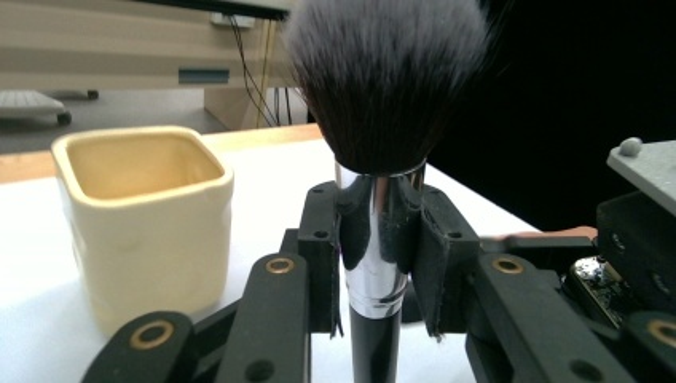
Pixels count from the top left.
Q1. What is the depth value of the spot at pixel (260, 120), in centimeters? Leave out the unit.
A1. 174.2

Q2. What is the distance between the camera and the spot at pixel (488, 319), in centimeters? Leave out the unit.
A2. 6.8

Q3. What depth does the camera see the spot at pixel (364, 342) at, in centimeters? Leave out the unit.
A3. 11.6

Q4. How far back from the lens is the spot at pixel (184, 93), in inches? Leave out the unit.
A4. 88.2

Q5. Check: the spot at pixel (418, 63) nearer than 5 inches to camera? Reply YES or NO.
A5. YES

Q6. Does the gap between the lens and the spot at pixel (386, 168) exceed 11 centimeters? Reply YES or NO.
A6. NO

